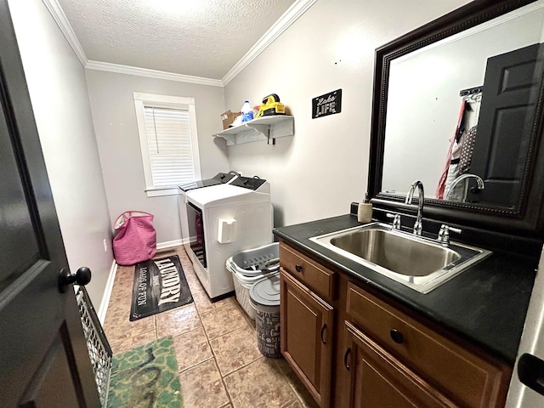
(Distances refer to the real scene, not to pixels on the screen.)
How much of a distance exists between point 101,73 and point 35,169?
294 cm

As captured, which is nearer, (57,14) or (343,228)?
(343,228)

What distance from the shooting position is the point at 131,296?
2293 mm

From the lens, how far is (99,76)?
9.11 ft

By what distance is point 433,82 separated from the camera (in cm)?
113

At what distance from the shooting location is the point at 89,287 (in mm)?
1789

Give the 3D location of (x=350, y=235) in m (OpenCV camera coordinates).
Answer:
(0.42, 0.17, 1.23)

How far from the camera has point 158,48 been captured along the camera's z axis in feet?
7.78

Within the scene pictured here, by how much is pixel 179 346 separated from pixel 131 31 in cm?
267

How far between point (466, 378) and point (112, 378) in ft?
6.00

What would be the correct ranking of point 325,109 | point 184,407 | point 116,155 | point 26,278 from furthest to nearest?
point 116,155 > point 325,109 > point 184,407 > point 26,278

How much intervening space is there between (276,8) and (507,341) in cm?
227

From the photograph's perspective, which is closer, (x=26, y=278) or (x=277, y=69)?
(x=26, y=278)

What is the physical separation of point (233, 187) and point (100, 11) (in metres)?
1.75

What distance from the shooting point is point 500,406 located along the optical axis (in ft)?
1.62

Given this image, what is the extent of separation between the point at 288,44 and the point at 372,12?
850 millimetres

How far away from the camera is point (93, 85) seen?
276 cm

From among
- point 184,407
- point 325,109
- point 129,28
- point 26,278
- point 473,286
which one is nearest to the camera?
point 26,278

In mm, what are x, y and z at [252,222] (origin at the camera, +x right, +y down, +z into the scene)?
(-182, 174, 2164)

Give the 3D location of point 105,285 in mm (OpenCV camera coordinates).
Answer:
(-1671, 816, 2289)

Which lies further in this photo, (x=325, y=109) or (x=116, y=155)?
(x=116, y=155)

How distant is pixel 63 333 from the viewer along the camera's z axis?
2.39 feet

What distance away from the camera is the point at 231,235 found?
6.57 feet
